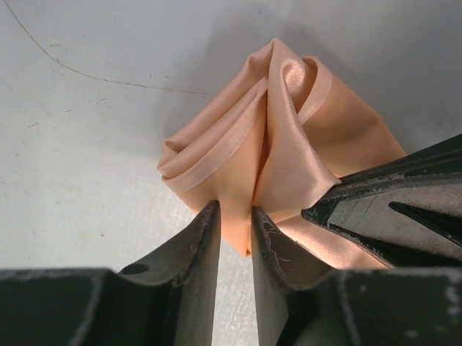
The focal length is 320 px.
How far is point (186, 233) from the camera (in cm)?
10.6
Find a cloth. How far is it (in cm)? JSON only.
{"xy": [285, 133], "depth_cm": 12.7}
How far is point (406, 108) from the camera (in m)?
0.165
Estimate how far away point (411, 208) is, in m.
0.122
